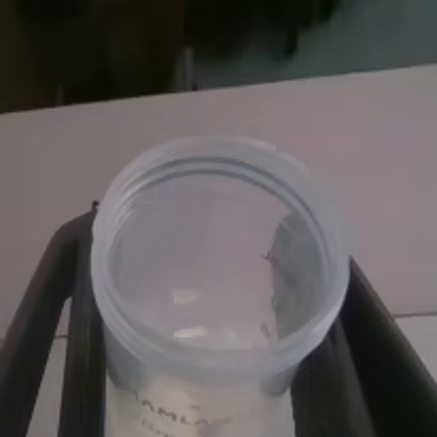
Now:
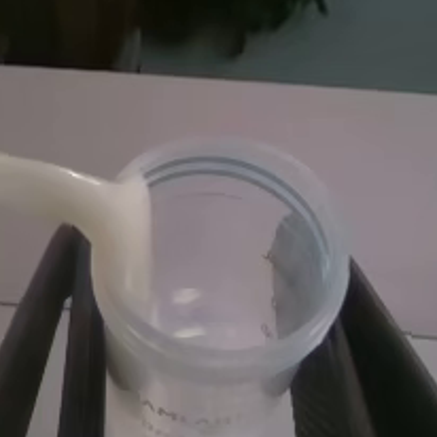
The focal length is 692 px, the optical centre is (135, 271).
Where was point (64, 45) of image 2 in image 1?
[118, 76]
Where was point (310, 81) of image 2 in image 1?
[369, 66]
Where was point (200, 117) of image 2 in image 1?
[249, 125]
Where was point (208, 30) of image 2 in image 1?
[257, 35]
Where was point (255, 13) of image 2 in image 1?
[302, 9]
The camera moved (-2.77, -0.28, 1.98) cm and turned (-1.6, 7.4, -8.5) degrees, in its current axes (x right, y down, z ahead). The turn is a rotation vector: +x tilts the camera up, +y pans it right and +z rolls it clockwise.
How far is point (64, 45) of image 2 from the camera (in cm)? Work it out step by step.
Same point in image 1: (118, 76)
Lens distortion: small
Corrected for the turn = (118, 76) rotated by (1.6, -7.4, 8.5) degrees = (59, 46)
Disparity in x = 59 - 64 = -5 px, too small to triangulate
Depth: about 345.2 cm
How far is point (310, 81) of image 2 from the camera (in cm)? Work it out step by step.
Same point in image 1: (369, 66)
Lens distortion: small
Corrected for the turn = (369, 66) rotated by (1.6, -7.4, 8.5) degrees = (303, 82)
Disparity in x = 303 - 310 = -7 px, too small to triangulate
Depth: about 347.5 cm
